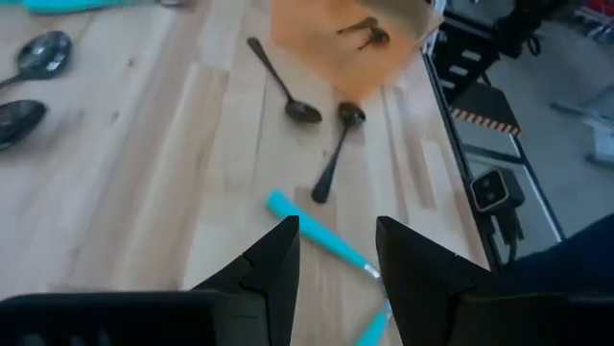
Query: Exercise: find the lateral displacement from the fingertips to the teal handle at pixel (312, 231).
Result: Probably 9 mm left.
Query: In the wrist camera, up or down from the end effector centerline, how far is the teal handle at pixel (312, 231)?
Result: Just 90 mm down.
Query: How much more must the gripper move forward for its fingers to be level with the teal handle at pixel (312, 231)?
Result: 156 mm more.
